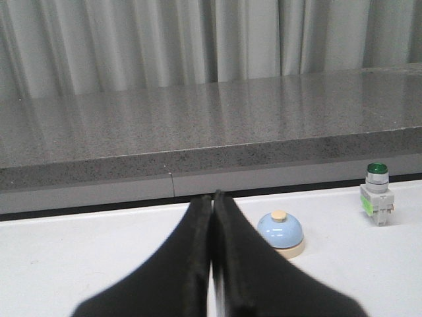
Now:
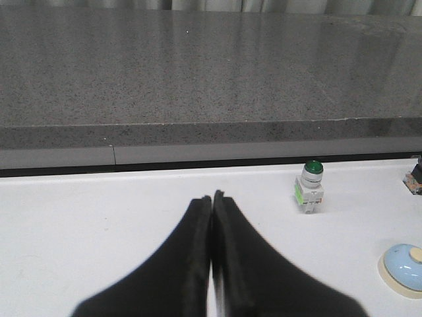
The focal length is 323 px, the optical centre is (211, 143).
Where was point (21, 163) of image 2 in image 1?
[90, 198]
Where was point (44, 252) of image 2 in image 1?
[109, 268]
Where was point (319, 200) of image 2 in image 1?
[391, 207]
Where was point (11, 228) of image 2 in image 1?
[79, 251]
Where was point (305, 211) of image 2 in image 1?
[378, 223]
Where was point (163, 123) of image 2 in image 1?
[217, 146]
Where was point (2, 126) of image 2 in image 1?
[77, 159]
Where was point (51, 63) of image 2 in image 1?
[117, 121]
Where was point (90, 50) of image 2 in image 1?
[149, 110]
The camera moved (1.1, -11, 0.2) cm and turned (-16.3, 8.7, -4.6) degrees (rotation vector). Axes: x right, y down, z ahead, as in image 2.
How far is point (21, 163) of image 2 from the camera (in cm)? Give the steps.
In image 1: (90, 198)
Lens distortion: small
Corrected for the turn = (90, 198) rotated by (16.3, -8.7, 4.6) degrees = (30, 93)
Parallax in y = 93 − 163 = -70 px
Pixels from centre = 93 − 143 = -50 px
Depth = (focal length × move down − pixels from centre × move ahead) / parallax = (323 × (-11) − (-50) × 0.2) / (-70) = (-3553 − (-10)) / (-70) = -3543 / (-70) = 50.6 cm
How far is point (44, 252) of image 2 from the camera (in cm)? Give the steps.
In image 1: (109, 268)
Lens distortion: small
Corrected for the turn = (109, 268) rotated by (16.3, -8.7, 4.6) degrees = (54, 164)
Parallax in y = 164 − 252 = -88 px
Pixels from centre = 164 − 143 = 21 px
Depth = (focal length × move down − pixels from centre × move ahead) / parallax = (323 × (-11) − 21 × 0.2) / (-88) = (-3553 − 4.2) / (-88) = -3557.2 / (-88) = 40.4 cm
